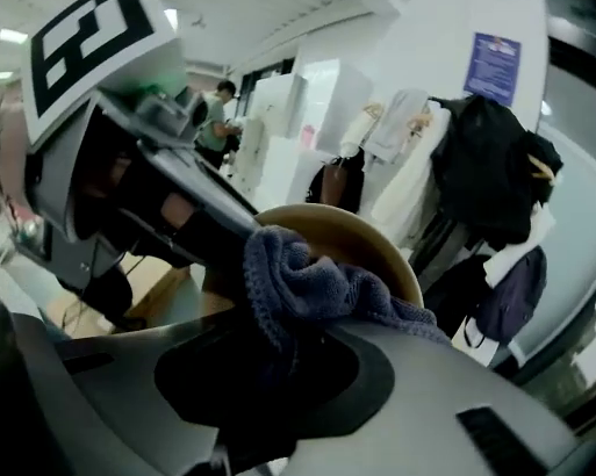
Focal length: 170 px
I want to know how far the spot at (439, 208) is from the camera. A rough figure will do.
55 centimeters

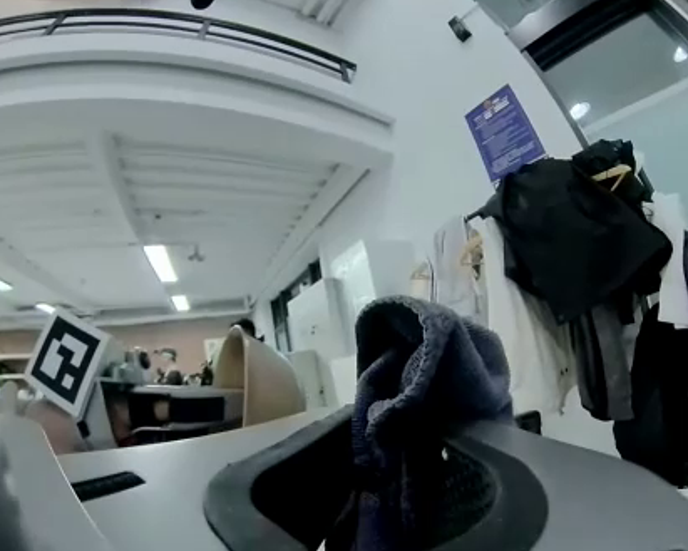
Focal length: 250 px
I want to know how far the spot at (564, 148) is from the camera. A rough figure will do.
75 centimeters

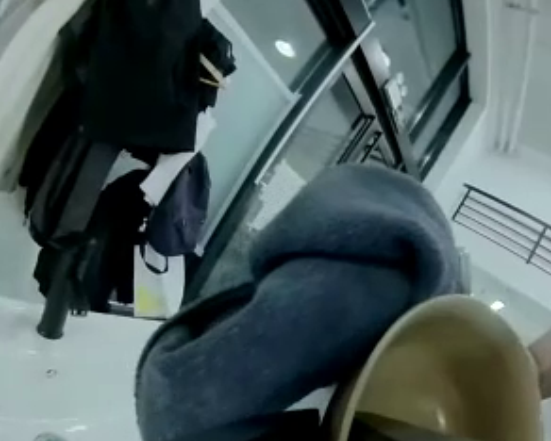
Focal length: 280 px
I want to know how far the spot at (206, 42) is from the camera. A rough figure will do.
85 centimeters

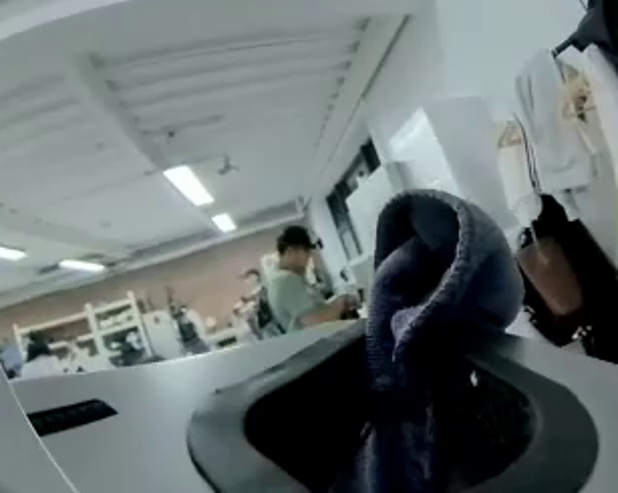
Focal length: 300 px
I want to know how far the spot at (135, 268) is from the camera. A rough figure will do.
508 centimeters

